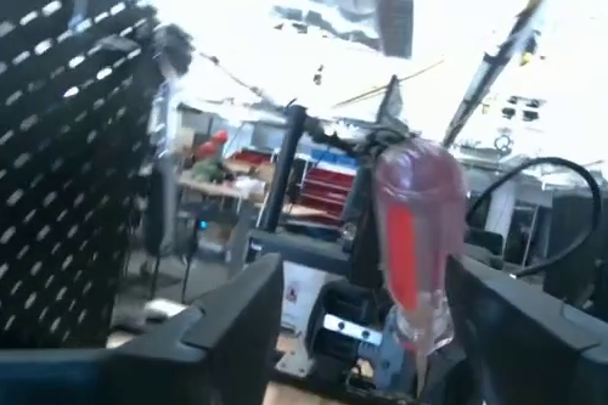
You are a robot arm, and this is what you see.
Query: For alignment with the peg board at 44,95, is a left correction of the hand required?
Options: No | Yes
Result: Yes
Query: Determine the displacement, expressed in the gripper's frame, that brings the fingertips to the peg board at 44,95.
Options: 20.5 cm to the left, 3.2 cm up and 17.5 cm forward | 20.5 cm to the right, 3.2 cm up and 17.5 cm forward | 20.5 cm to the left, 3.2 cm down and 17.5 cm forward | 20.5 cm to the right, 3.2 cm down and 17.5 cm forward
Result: 20.5 cm to the left, 3.2 cm up and 17.5 cm forward
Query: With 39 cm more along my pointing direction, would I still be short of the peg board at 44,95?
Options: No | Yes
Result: No
